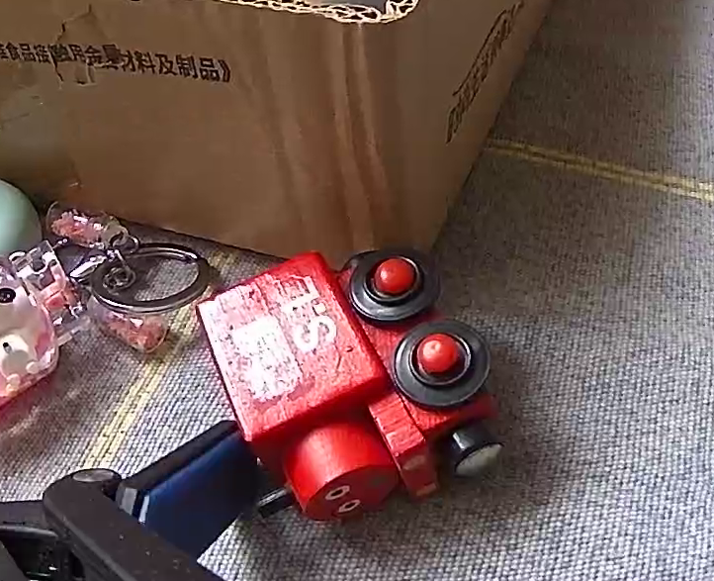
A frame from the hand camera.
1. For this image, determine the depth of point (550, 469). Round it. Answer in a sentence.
The camera is separated from point (550, 469) by 6 in.
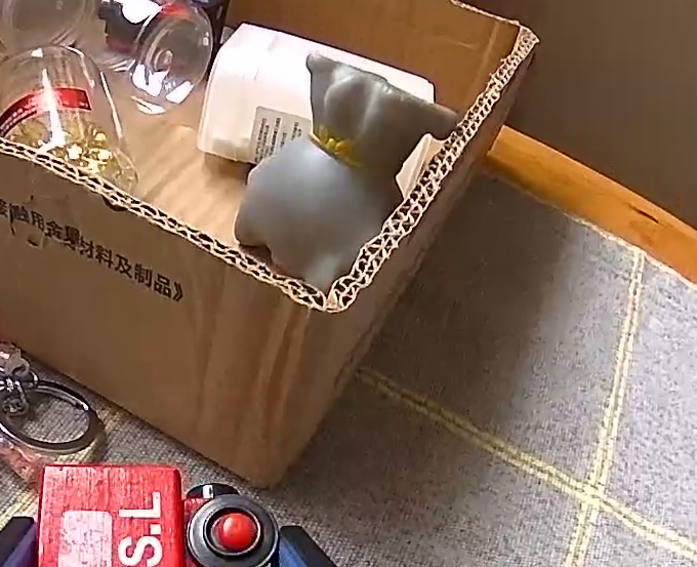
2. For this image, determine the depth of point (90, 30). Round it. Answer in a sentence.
The camera is separated from point (90, 30) by 12 in.
